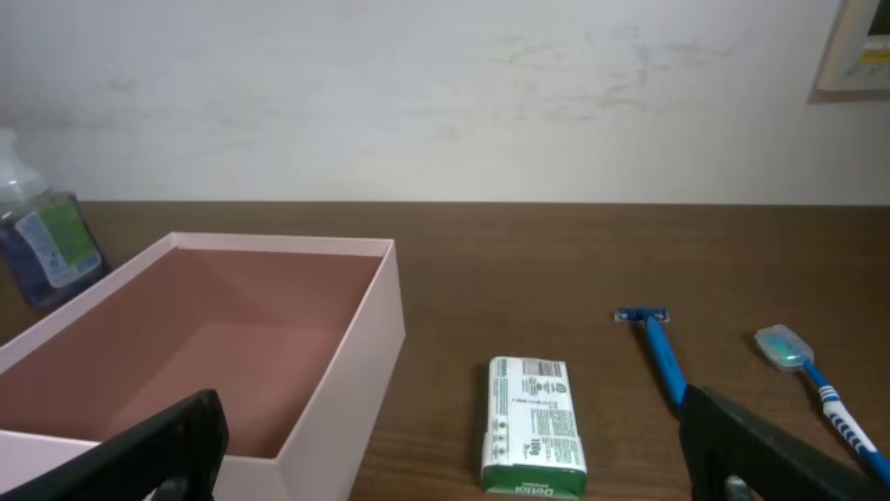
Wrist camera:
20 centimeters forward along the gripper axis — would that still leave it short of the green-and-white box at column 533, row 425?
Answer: nope
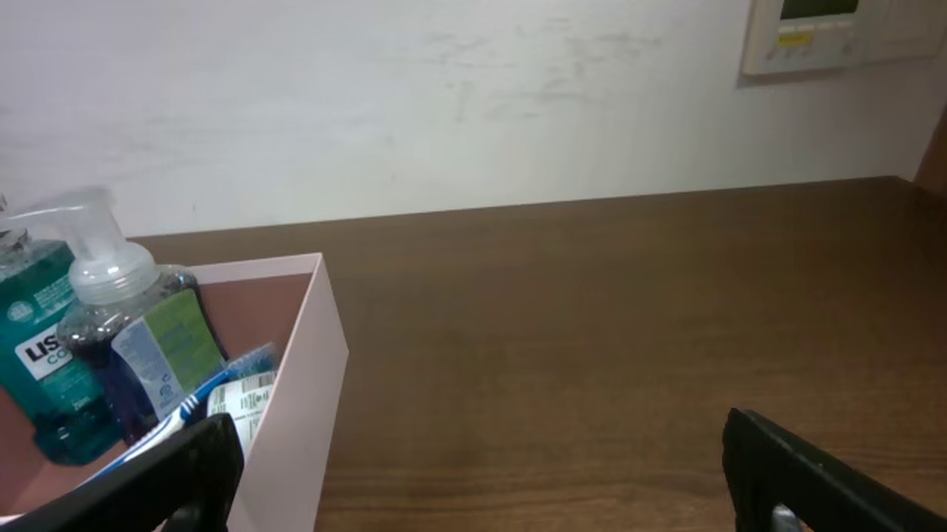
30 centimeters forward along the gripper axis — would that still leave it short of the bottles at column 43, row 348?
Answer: nope
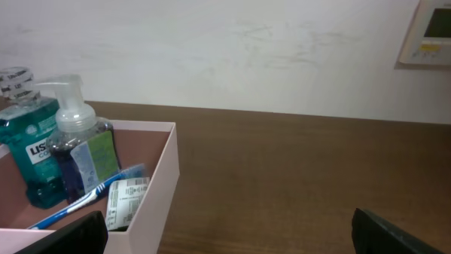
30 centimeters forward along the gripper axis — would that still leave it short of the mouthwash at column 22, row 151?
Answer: nope
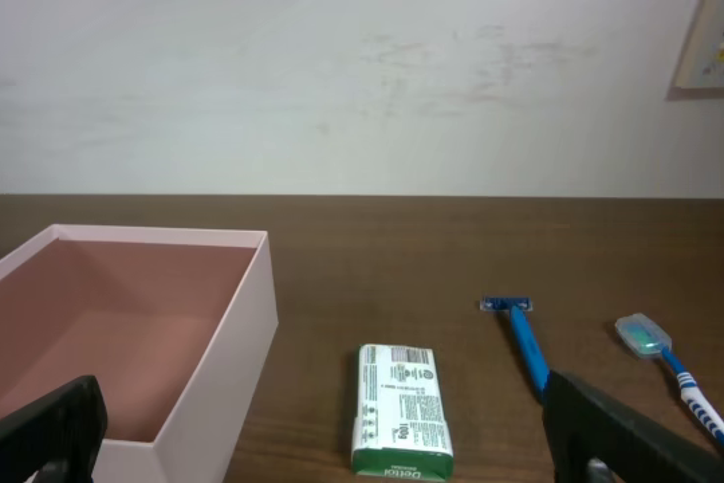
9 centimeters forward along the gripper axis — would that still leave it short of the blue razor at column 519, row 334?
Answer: yep
